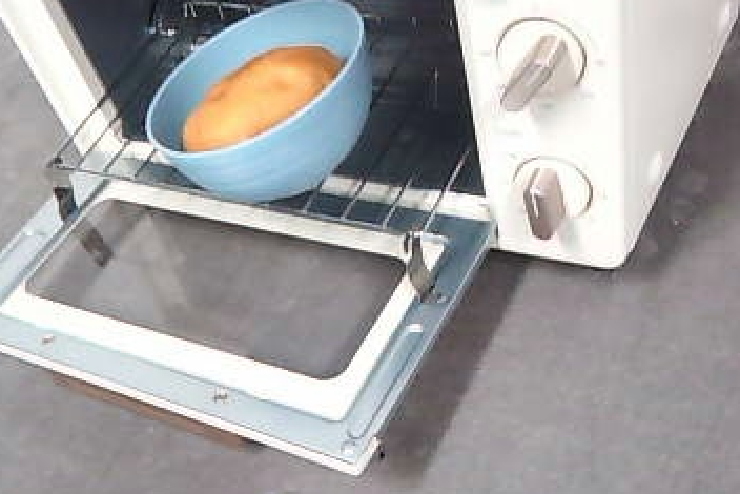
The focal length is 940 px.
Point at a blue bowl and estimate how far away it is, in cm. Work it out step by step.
Pixel: (289, 158)
Edge pixels: (194, 179), (359, 14)
Apparent size = sqrt((359 - 194)^2 + (179 - 14)^2) = 233 px
Real size ≈ 11.2 cm
Depth = focal length * real size / apparent size = 940 * 11.2 / 233 = 45.2 cm
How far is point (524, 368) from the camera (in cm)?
48.7
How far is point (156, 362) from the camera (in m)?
0.499
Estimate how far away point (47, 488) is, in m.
0.528
